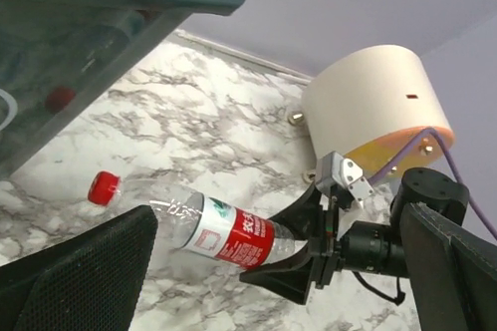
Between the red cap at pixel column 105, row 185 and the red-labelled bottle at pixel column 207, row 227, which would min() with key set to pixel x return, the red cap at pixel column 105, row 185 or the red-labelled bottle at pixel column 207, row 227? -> the red cap
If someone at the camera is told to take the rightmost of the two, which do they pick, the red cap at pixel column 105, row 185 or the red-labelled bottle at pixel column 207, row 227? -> the red-labelled bottle
